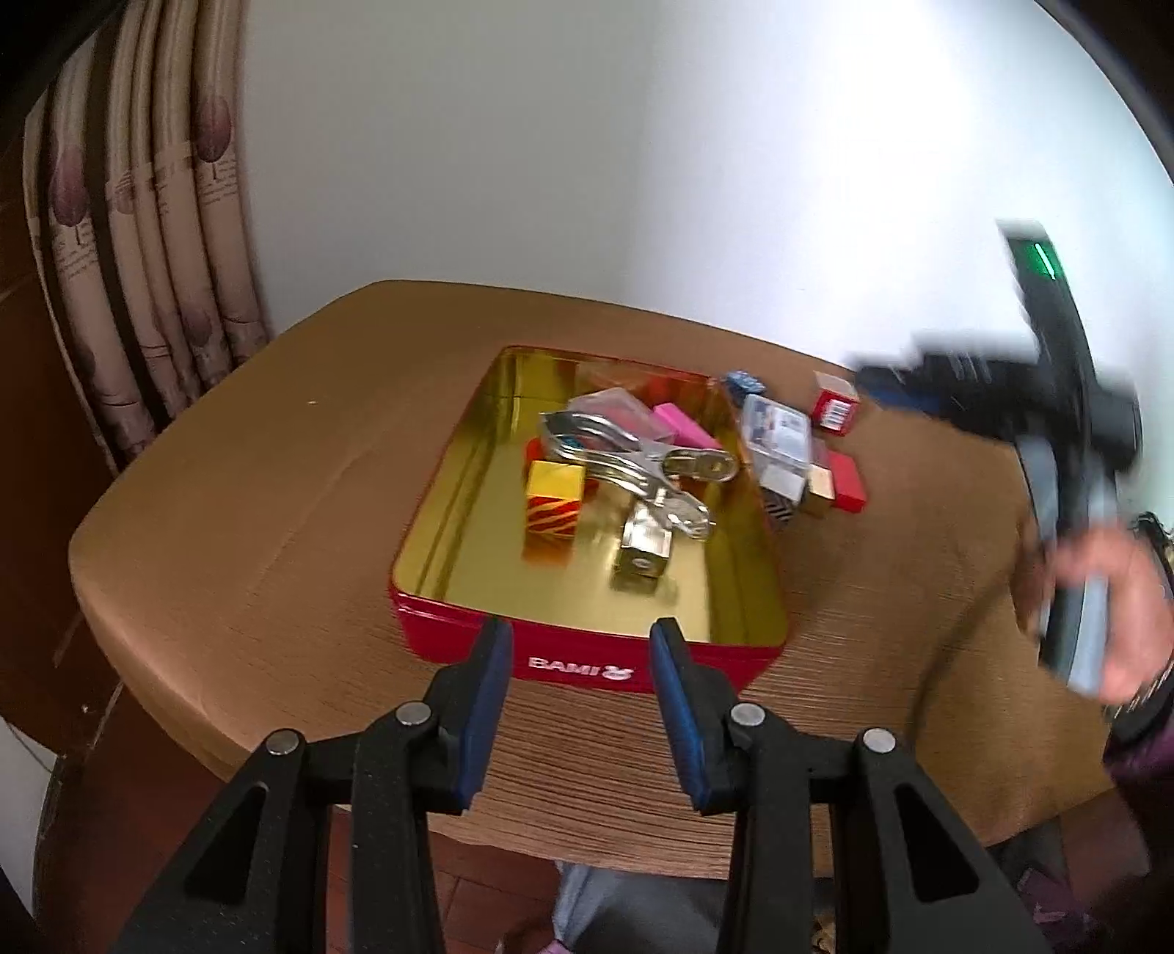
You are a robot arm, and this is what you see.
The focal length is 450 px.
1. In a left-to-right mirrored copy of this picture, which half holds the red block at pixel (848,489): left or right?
Left.
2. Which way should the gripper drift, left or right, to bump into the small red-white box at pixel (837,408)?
Right.
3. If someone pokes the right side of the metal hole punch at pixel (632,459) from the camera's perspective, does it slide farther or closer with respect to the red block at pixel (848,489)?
Farther.
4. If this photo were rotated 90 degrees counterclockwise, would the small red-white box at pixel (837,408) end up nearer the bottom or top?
Top.
